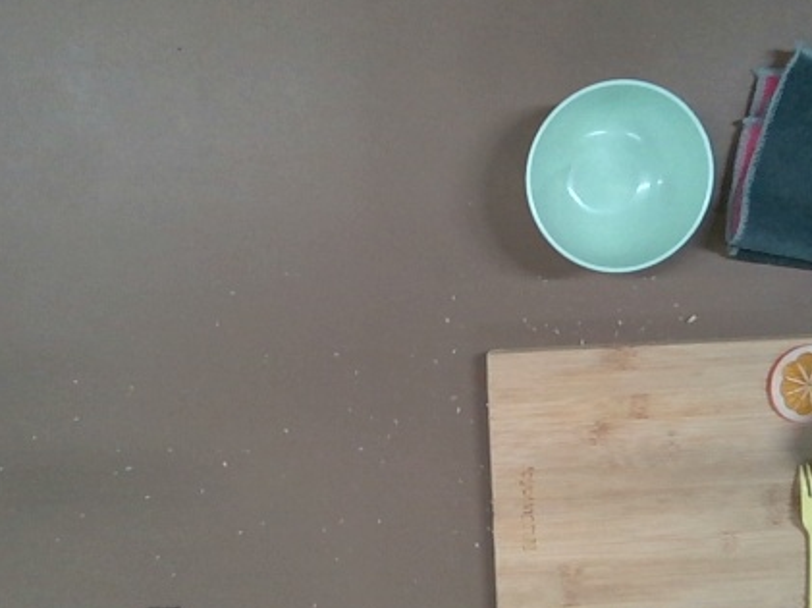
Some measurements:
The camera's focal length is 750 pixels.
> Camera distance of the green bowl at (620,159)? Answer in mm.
505 mm
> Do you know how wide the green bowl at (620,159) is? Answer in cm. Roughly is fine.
12 cm
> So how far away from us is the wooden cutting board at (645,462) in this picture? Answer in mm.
553 mm
